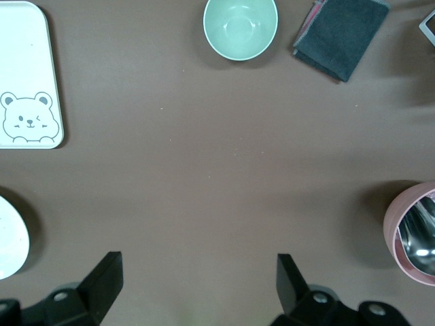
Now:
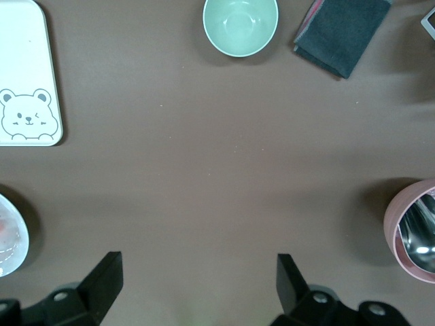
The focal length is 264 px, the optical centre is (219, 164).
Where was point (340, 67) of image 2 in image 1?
[340, 71]
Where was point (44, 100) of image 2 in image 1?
[45, 103]
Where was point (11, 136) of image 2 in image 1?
[13, 138]
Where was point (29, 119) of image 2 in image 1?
[30, 122]
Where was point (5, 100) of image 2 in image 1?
[7, 103]
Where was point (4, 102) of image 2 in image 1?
[5, 105]
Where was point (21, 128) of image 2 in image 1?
[22, 130]
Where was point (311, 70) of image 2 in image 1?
[311, 73]
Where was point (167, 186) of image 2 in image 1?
[167, 188]
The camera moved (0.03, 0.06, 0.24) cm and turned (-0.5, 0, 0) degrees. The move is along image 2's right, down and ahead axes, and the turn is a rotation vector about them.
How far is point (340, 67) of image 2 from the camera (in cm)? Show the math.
In image 1: (340, 71)
Lens distortion: small
Corrected for the turn = (340, 71) rotated by (0.5, 0, 0) degrees = (340, 68)
Shift in y = 68 − 67 = 1 px, too small to triangulate
Estimated depth ≈ 45.8 cm
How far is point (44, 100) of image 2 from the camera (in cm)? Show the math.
In image 1: (45, 103)
Lens distortion: small
Corrected for the turn = (45, 103) rotated by (0.5, 0, 0) degrees = (45, 101)
Shift in x = 45 − 44 = 1 px, too small to triangulate
Estimated depth ≈ 51.2 cm
